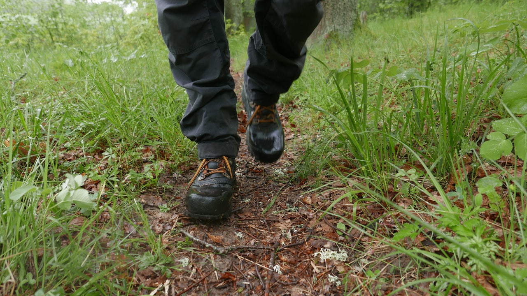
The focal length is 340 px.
- shallower of the white lichen at x=332, y=255 and the trouser cuff at x=217, y=150: The white lichen.
- the white lichen at x=332, y=255 size along longest axis: 6.9 centimeters.
